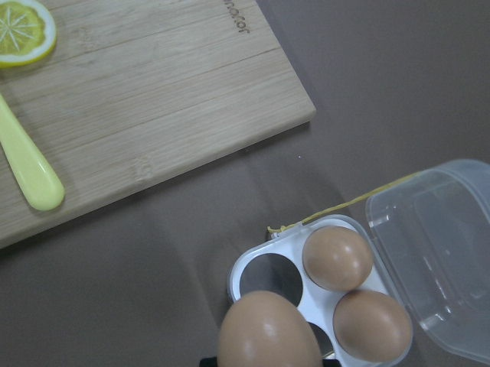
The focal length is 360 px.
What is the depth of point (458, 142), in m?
0.32
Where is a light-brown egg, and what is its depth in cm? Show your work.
Pixel: (264, 332)
Edge pixels: (220, 328), (311, 328)
Size in pixels = 311 - 220 = 91 px
True size ~ 3.8 cm
Distance from the camera = focal length * true size / size in pixels = 360 * 3.8 / 91 = 15.0 cm
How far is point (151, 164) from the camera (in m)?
0.25
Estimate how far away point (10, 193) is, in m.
0.23
